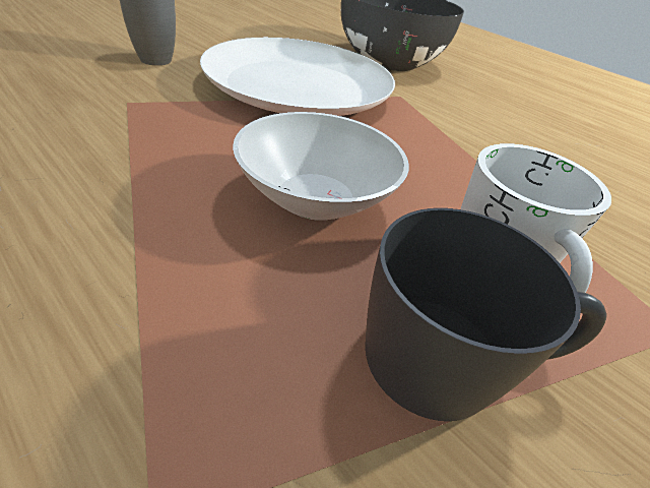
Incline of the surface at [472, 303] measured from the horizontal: 82 deg
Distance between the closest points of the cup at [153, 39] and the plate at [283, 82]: 45 millimeters
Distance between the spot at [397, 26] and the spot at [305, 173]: 310 millimeters
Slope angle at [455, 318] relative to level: 1 deg
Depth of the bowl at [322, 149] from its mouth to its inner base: 40 millimeters
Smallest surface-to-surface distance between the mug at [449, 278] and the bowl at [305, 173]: 50 millimeters
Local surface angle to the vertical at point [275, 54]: 62 deg
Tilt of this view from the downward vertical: 49 deg
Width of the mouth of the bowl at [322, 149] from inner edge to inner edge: 125 millimeters
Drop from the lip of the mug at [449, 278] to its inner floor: 66 millimeters
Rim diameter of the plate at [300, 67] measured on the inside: 231 millimeters
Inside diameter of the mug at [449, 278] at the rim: 86 millimeters
